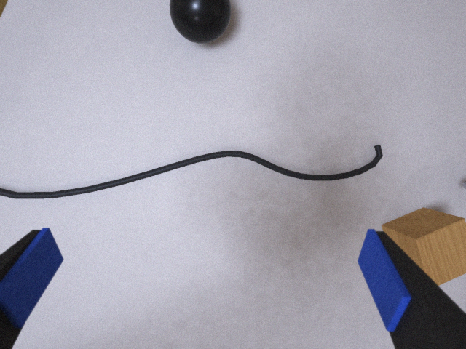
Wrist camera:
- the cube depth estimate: 12 in
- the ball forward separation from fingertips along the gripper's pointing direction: 8 in
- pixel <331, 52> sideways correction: Right 4 in
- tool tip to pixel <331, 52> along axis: 11 in
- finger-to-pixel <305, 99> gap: 10 in
